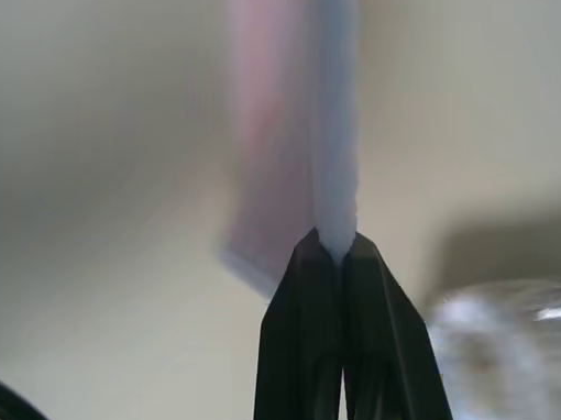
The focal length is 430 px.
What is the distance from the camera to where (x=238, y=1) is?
24.2 cm

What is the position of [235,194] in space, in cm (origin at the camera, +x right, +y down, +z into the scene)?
(-2.6, -0.9, 25.9)

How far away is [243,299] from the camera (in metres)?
0.271

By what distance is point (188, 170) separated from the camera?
256 mm

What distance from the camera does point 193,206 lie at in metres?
0.260

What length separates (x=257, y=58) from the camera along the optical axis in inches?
9.71

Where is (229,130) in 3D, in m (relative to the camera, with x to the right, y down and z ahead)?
(-0.029, -0.046, 0.253)

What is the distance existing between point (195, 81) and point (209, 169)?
0.165 feet

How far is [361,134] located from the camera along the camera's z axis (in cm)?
25.5

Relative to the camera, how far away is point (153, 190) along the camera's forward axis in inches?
10.07

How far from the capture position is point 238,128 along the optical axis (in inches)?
9.96

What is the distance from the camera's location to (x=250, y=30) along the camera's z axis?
244 millimetres

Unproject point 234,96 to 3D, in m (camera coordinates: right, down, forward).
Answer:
(-0.026, -0.065, 0.251)

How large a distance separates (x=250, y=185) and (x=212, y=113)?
0.046 metres
